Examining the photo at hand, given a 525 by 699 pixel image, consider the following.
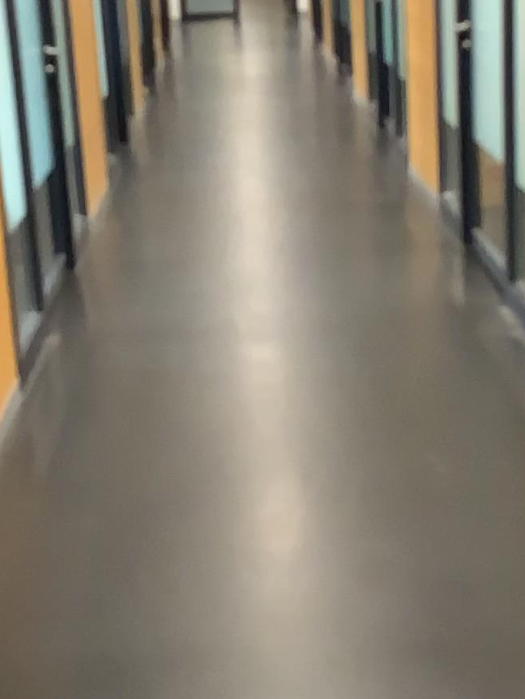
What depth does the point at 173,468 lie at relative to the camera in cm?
367

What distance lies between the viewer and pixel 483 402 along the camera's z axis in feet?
13.1

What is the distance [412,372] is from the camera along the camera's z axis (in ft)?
14.0

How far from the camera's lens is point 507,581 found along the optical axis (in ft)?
9.77

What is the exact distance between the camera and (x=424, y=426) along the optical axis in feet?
12.6

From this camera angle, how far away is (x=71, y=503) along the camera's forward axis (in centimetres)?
349

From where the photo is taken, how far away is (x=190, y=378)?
4337mm

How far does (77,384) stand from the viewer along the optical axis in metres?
4.37

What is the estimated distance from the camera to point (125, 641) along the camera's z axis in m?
2.84
